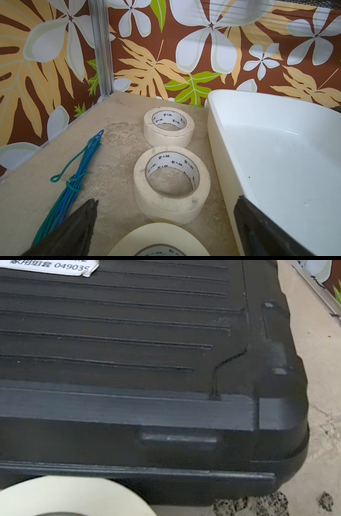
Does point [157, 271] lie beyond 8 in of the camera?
yes
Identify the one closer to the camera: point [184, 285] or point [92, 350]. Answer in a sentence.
Comparing how far point [184, 285] and point [92, 350] are from the camera, the nearer is point [92, 350].
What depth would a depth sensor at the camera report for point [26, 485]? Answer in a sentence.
The camera sees point [26, 485] at a depth of 7.5 in.
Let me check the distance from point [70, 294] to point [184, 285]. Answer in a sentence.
Point [184, 285] lies at a distance from point [70, 294] of about 2.8 in.
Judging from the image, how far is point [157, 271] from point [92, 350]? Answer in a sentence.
Taking depth into account, point [157, 271] and point [92, 350] are 3.3 in apart.
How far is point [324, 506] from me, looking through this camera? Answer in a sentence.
The camera sees point [324, 506] at a depth of 8.6 in.
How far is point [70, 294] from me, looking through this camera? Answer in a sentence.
The camera sees point [70, 294] at a depth of 8.9 in.
